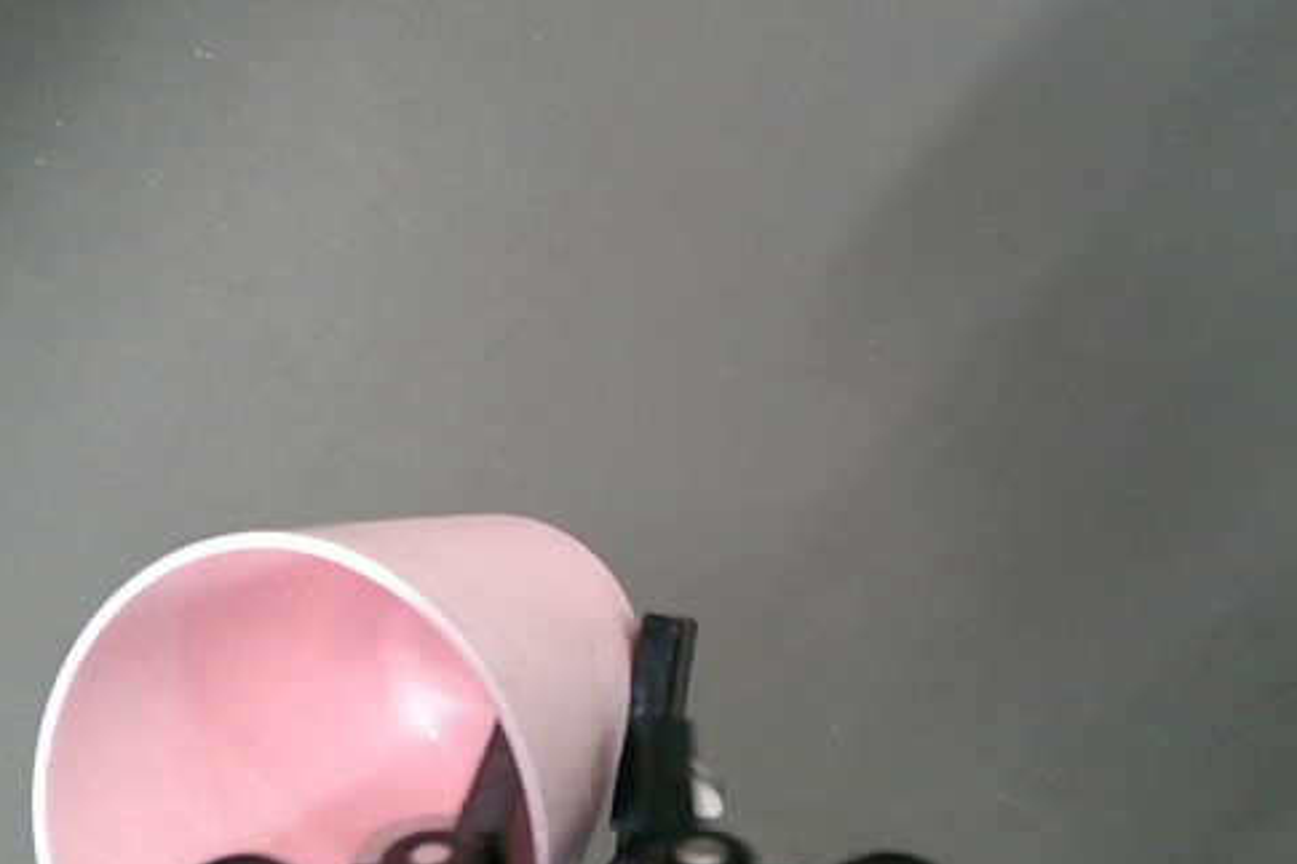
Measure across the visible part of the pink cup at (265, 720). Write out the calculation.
Real span: about 8.6 cm
Edge pixels: (63, 666), (600, 810)
Apparent span = sqrt((600 - 63)^2 + (810 - 666)^2) = 556 px
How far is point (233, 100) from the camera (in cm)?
49.6
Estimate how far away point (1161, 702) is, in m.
0.583
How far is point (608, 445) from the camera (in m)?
0.550
